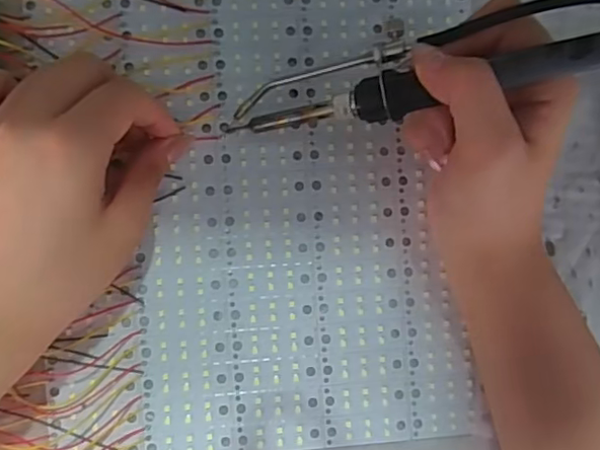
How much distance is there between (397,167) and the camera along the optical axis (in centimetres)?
32.2

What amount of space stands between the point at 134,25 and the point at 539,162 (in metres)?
0.205

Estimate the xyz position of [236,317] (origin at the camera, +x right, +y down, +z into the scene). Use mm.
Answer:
(-33, 48, 307)

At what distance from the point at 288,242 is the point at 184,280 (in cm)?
5.7

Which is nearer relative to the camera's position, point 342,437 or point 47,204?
point 47,204

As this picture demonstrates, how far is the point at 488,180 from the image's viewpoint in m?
0.243

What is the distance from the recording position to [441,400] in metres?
0.319

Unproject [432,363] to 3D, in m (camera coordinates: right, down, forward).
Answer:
(0.070, 0.074, 0.319)

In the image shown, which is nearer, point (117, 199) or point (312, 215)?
point (117, 199)

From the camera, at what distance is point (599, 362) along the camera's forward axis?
11.19 inches

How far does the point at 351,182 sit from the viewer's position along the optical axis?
319mm

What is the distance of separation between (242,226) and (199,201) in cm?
2.6

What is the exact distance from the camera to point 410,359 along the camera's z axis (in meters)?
0.318

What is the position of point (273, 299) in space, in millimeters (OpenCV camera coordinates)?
(-14, 39, 310)

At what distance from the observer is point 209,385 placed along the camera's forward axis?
11.93 inches

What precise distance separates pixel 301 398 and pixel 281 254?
0.076 metres

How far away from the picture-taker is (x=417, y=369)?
12.51 inches

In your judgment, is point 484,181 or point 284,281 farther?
point 284,281

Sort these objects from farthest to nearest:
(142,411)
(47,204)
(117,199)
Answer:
(142,411)
(117,199)
(47,204)

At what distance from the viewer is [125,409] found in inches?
11.69

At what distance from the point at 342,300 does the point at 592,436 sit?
0.130m

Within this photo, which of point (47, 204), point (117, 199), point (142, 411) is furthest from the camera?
point (142, 411)

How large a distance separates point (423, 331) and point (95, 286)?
16.9cm
